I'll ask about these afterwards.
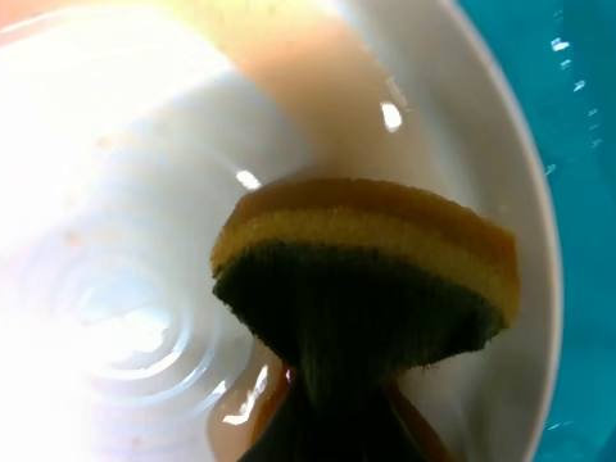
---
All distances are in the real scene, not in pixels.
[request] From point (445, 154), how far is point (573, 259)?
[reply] In the real scene, point (445, 154) and point (573, 259) are separated by 4.1 cm, point to point.
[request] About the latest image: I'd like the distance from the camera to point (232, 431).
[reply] The z-distance from the camera to point (232, 431) is 10.4 cm.
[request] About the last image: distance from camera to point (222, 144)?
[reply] Point (222, 144) lies at roughly 9.0 cm from the camera.
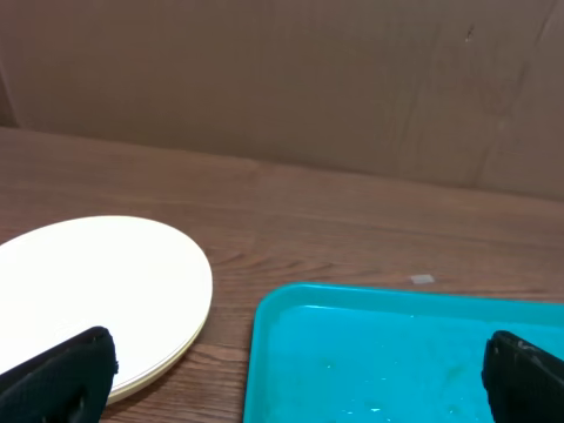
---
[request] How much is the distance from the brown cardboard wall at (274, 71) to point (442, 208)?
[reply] Measured in 3D, the distance from the brown cardboard wall at (274, 71) to point (442, 208) is 30.8 cm.
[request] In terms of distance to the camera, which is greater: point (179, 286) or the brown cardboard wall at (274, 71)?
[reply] Comparing how far point (179, 286) and the brown cardboard wall at (274, 71) are from the camera, the farther is the brown cardboard wall at (274, 71).
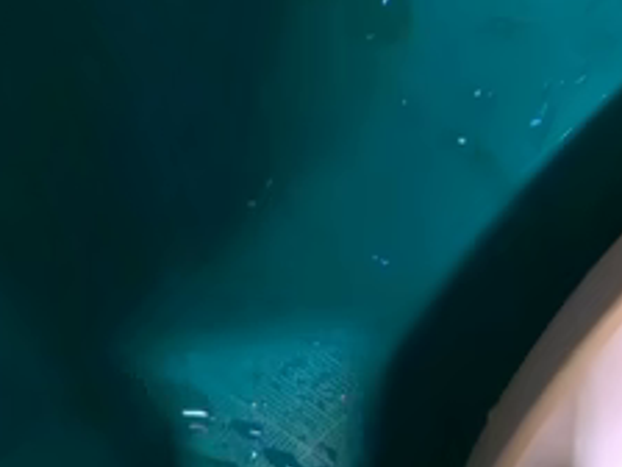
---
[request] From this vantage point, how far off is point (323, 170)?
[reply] Measured from the camera, point (323, 170) is 8.9 cm away.
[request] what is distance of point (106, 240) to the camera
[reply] From where the picture was taken, point (106, 240) is about 9.0 cm away.
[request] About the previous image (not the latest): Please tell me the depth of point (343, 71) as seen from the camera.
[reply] The camera is separated from point (343, 71) by 52.7 cm.
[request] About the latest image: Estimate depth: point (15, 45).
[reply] In camera coordinates, point (15, 45) has a depth of 8.3 cm.
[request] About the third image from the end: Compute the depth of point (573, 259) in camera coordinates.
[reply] The estimated depth of point (573, 259) from the camera is 9.5 cm.
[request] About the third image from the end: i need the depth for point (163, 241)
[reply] The camera is separated from point (163, 241) by 9.5 cm.
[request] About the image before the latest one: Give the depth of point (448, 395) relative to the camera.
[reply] The distance between the camera and point (448, 395) comes out to 27.3 cm.
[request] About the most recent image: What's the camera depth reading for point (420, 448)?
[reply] Point (420, 448) lies at roughly 10.2 cm from the camera.
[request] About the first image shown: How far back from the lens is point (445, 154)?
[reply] The camera is separated from point (445, 154) by 9.0 cm.
